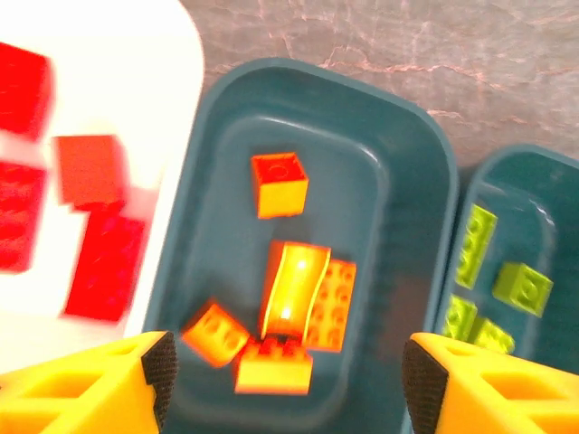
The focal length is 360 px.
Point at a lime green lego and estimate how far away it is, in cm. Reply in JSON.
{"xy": [521, 287], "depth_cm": 29.0}
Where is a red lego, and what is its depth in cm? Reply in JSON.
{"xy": [27, 85], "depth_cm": 19.8}
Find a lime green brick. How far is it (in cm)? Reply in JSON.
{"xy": [487, 334], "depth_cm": 28.1}
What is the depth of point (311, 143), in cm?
26.4
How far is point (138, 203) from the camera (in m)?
0.231
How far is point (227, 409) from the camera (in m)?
0.248
